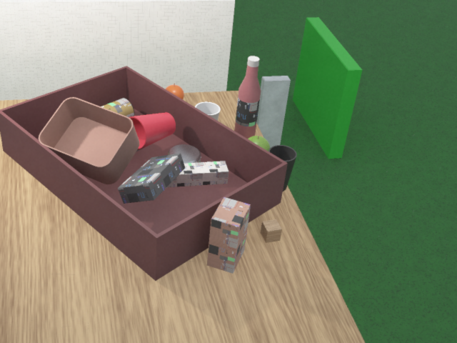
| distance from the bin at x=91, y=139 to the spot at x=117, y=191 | 14 cm. |
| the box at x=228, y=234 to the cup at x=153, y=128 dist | 41 cm. |
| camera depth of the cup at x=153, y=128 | 159 cm. |
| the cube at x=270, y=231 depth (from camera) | 143 cm. |
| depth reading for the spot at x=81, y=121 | 160 cm. |
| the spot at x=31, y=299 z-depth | 126 cm. |
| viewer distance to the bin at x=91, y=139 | 157 cm. |
